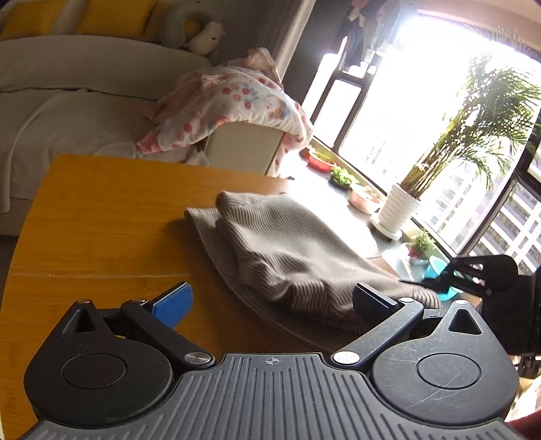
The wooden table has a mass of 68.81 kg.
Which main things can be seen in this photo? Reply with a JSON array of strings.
["wooden table", "grey cloth", "sofa", "floral fabric", "potted plants", "window", "black gripper"]
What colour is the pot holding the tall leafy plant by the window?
White
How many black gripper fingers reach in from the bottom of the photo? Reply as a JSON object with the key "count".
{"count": 2}
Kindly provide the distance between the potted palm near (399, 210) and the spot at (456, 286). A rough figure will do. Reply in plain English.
Roughly 188 cm in a straight line.
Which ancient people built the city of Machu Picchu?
The Inca
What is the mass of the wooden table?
68.81 kg
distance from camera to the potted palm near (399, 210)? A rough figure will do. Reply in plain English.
It's 187 cm away.
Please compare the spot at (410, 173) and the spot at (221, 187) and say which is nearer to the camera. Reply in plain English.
Pretty sure it's the spot at (221, 187).
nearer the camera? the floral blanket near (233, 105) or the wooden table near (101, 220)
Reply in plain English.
The wooden table is closer to the camera.
